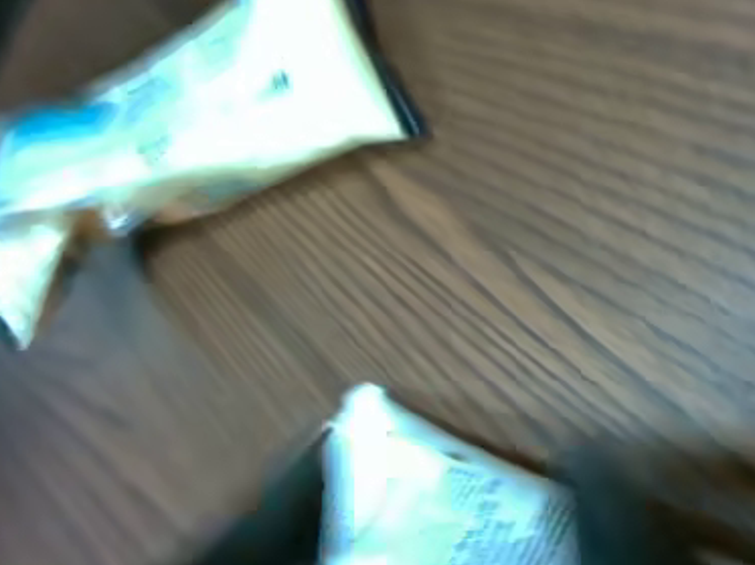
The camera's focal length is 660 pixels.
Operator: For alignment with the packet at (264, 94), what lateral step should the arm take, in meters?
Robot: left by 0.066
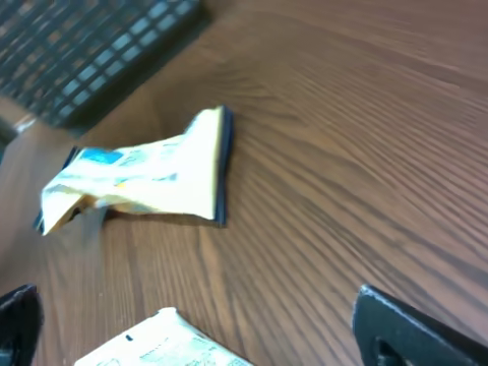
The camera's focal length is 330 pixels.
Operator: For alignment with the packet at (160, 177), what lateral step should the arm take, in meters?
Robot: left by 0.032
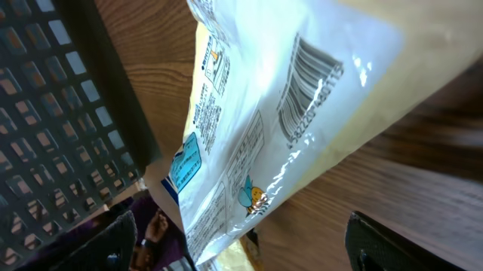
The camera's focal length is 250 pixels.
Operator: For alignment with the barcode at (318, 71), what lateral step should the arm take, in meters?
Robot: right by 0.021
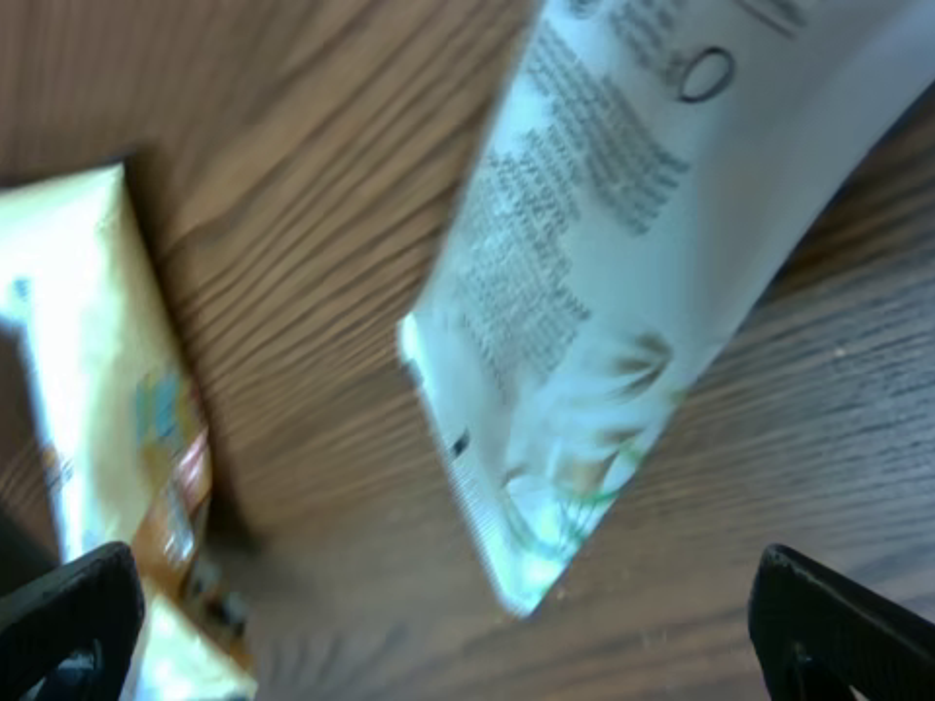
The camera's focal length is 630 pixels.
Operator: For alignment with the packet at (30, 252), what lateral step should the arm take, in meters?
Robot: left by 0.118
